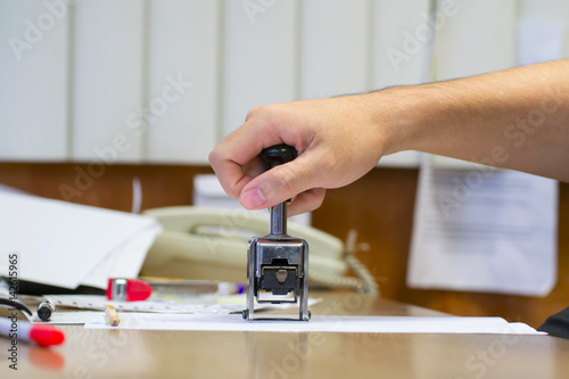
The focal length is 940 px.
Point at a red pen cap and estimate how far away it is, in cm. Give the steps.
Location: (128, 289)
Edges: (107, 288), (151, 290)
Size in the image = sqrt((151 - 107)^2 + (290 - 288)^2) = 44 px
True size ≈ 3.4 cm
Distance = focal length * true size / size in the image = 940 * 3.4 / 44 = 72.6 cm
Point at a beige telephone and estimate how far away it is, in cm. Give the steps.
Location: (229, 247)
Edges: (156, 238), (370, 274)
Size in the image = sqrt((370 - 156)^2 + (274 - 238)^2) = 217 px
True size ≈ 22.1 cm
Distance = focal length * true size / size in the image = 940 * 22.1 / 217 = 95.7 cm
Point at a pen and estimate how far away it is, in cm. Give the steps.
Location: (166, 288)
Edges: (107, 289), (244, 287)
Size in the image = sqrt((244 - 107)^2 + (289 - 287)^2) = 137 px
True size ≈ 11.2 cm
Distance = focal length * true size / size in the image = 940 * 11.2 / 137 = 76.8 cm
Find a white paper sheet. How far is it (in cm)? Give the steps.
Location: (318, 323)
Edges: (85, 323), (533, 330)
Size in the image = sqrt((533 - 85)^2 + (330 - 323)^2) = 448 px
True size ≈ 28.9 cm
Distance = focal length * true size / size in the image = 940 * 28.9 / 448 = 60.6 cm
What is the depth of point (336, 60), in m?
1.076
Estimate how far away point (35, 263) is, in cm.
78.2
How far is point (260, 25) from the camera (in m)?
1.071
